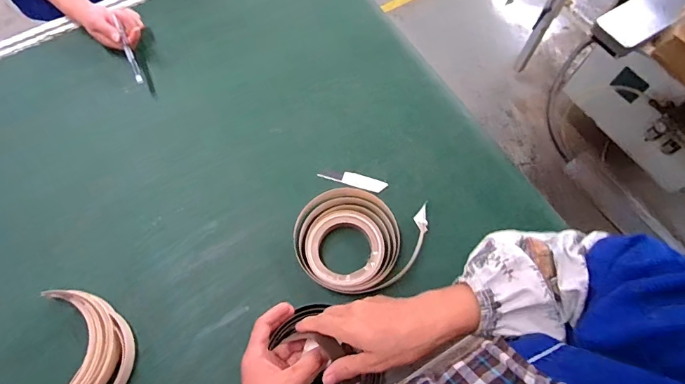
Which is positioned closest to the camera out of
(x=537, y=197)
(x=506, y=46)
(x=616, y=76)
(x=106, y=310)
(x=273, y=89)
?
(x=106, y=310)

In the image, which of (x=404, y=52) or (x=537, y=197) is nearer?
(x=537, y=197)

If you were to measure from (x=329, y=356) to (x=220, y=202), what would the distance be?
33.0cm

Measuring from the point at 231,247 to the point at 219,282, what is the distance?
0.055 metres

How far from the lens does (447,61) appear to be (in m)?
1.936

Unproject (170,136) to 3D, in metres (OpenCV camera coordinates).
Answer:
(-0.291, -0.094, 0.665)

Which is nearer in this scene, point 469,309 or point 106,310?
point 469,309

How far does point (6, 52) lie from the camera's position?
74.9 centimetres

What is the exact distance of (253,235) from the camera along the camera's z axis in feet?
1.958

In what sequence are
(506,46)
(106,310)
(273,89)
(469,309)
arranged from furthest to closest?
(506,46) → (273,89) → (106,310) → (469,309)

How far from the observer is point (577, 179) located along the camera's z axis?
1.734 metres

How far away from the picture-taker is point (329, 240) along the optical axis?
58.0cm

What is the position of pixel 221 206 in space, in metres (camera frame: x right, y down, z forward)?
(-0.193, 0.023, 0.628)

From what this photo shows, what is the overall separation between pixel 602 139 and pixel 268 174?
66.50 inches

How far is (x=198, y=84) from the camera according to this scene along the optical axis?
27.80 inches

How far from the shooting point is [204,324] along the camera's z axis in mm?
541

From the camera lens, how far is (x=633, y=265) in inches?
13.65

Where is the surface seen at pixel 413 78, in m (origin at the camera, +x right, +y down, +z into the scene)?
(0.123, -0.196, 0.678)

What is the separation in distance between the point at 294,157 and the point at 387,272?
24.5 cm

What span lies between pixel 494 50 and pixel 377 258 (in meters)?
1.693

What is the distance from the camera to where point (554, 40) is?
195.6 cm

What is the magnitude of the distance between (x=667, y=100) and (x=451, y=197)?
1208mm
